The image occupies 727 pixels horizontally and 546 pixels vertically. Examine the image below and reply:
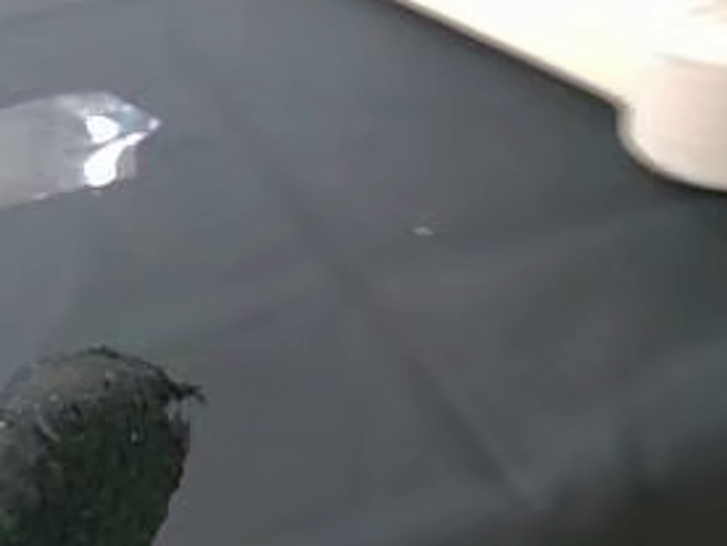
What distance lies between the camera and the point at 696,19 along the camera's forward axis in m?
0.300

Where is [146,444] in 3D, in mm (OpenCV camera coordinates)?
(-19, 15, 95)

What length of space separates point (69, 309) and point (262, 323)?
2.22 inches

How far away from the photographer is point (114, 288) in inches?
12.41

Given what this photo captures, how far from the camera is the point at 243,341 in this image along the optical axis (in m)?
0.291

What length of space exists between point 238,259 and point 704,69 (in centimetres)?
14.4

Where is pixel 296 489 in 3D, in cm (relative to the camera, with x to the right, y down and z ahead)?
(-1.5, 5.0, 24.7)

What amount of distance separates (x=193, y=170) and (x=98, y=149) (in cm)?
3.9

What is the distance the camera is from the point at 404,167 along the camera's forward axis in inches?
14.11

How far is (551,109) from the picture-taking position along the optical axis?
383 mm

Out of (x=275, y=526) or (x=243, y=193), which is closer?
(x=275, y=526)

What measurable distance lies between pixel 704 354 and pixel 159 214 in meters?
0.173

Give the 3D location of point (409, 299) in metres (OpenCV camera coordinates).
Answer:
(0.013, 0.008, 0.300)

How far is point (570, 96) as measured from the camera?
1.275 ft

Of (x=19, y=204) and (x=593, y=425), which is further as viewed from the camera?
(x=19, y=204)

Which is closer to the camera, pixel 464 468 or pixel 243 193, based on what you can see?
pixel 464 468

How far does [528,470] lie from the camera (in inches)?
9.68

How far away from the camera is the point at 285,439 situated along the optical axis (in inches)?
10.21

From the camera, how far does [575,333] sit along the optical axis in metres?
0.282

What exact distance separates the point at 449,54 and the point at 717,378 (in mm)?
203

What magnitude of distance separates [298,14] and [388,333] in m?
0.222
